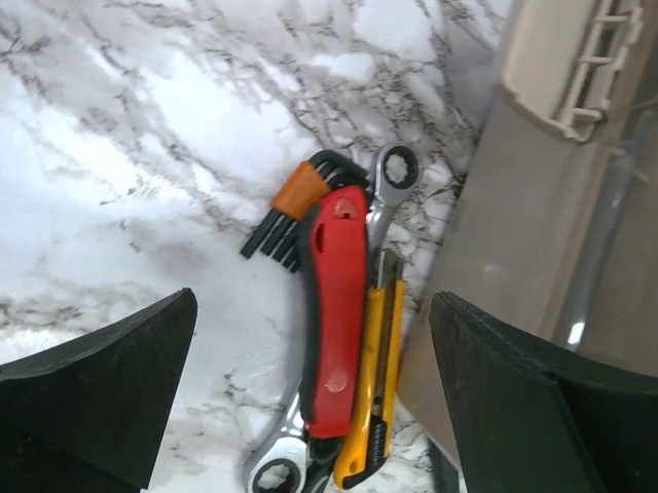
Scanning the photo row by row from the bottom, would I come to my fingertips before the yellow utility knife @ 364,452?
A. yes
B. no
B
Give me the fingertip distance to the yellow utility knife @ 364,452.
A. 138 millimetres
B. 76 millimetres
A
